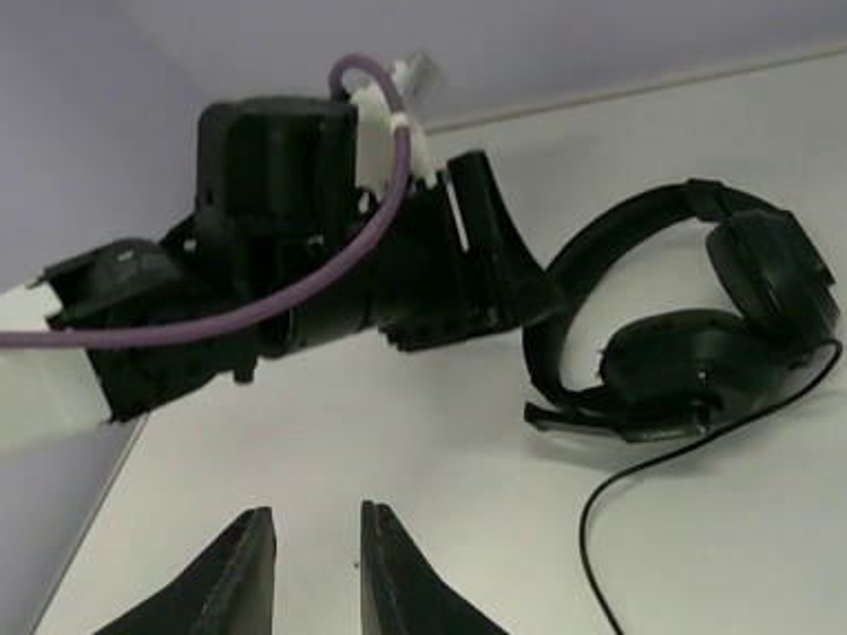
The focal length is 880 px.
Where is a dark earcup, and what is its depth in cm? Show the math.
Pixel: (768, 262)
Opposite edges: (735, 216), (821, 345)
Size in pixels = √((821 − 735)² + (345 − 216)²) = 155 px
Physical size ≈ 7.6 cm
Depth = focal length × physical size / size in pixels = 880 × 7.6 / 155 = 43.1 cm
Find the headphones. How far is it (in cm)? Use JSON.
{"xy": [684, 372], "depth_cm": 43.2}
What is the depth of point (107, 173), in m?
0.861
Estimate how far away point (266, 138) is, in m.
0.363
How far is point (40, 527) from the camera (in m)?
0.861
